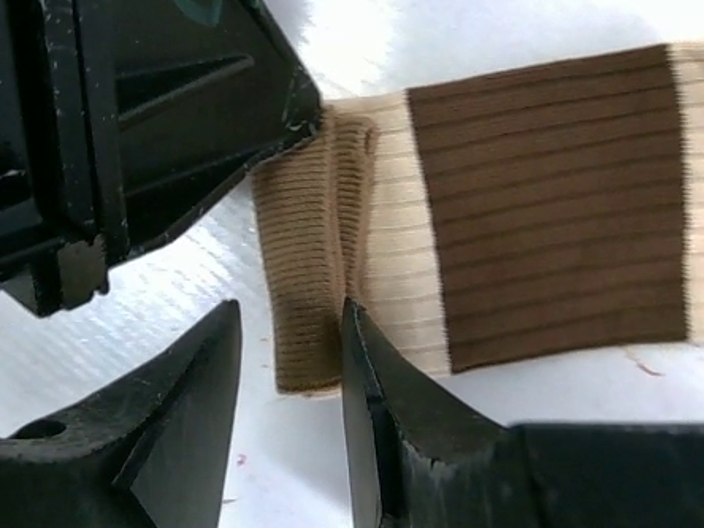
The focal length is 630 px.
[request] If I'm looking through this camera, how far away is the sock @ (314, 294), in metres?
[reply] About 0.160 m.
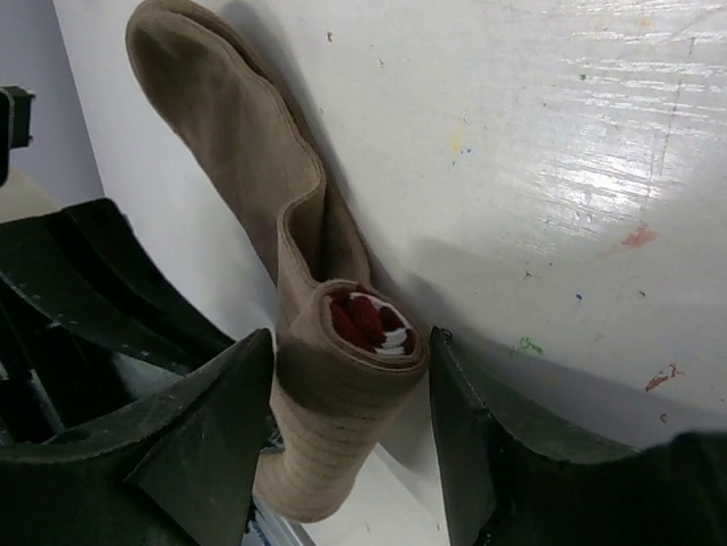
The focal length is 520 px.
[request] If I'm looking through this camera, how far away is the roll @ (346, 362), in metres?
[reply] About 0.132 m.
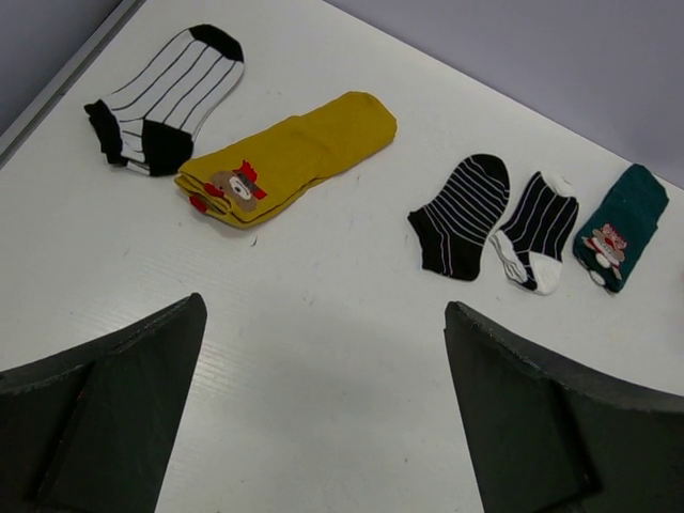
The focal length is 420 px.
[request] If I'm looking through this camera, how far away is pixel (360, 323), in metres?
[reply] About 0.407 m.
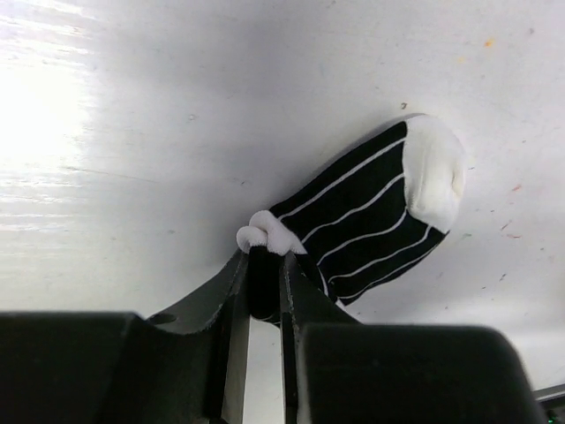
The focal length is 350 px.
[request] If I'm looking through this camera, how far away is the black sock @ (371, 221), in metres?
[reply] About 0.166 m.
